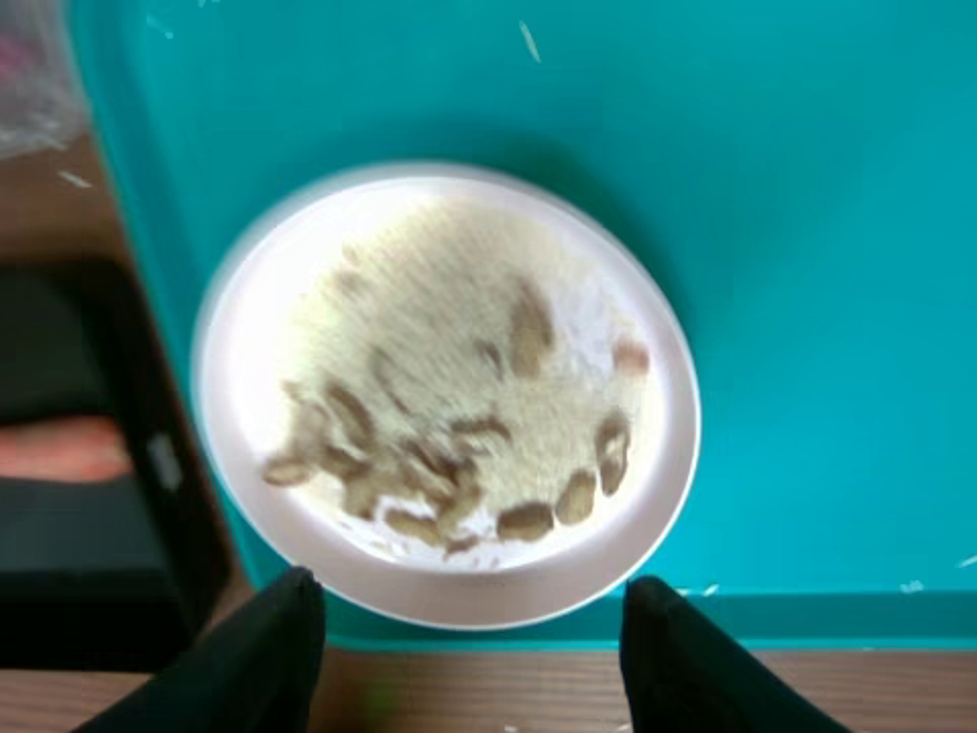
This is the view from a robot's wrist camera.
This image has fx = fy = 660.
Q: Between saying the teal tray at 839,243 is on the photo's right and saying it is on the photo's left, which is accurate, the first or the second?
A: The first
Q: Suppose a half-photo thumbnail must exclude the part of the teal tray at 839,243. Which half, left or right, should it show?
A: Left
